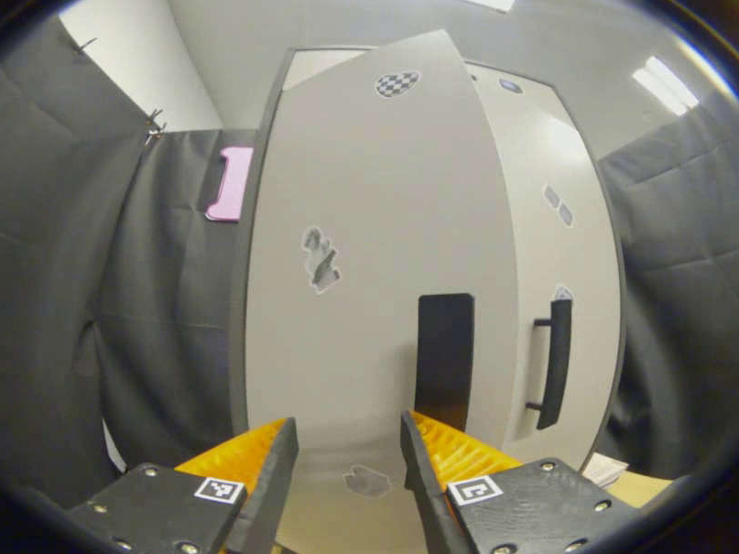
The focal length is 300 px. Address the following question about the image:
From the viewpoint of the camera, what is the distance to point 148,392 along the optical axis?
24.15 inches

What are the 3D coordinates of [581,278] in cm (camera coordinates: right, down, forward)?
(25.3, 0.5, 28.4)

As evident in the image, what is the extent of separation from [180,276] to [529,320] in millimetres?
852

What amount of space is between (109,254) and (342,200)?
90.7cm

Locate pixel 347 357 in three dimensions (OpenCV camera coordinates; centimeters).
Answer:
(-1.6, 7.0, 21.7)

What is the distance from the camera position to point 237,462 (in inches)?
3.30

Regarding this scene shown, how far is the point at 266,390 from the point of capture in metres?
0.246

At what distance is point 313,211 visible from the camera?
0.832ft

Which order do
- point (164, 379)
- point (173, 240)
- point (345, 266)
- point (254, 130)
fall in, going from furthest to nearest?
1. point (254, 130)
2. point (173, 240)
3. point (164, 379)
4. point (345, 266)

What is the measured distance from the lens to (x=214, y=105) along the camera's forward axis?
77.77 inches

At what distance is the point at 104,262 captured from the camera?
2.091ft

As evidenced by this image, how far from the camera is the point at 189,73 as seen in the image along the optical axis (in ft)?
4.602

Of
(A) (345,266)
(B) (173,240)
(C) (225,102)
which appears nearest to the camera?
(A) (345,266)

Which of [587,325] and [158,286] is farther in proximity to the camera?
[158,286]

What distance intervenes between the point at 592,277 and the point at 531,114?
0.974ft

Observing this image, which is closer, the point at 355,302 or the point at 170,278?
the point at 355,302

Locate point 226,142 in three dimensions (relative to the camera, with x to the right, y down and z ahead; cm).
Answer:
(-53.6, -58.1, 90.8)

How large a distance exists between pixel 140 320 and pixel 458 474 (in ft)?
2.968

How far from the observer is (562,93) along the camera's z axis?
367mm

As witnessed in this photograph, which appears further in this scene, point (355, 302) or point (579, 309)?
point (579, 309)

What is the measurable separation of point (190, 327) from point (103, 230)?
0.470 m

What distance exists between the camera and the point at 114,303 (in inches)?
24.96

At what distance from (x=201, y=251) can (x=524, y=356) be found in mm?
850
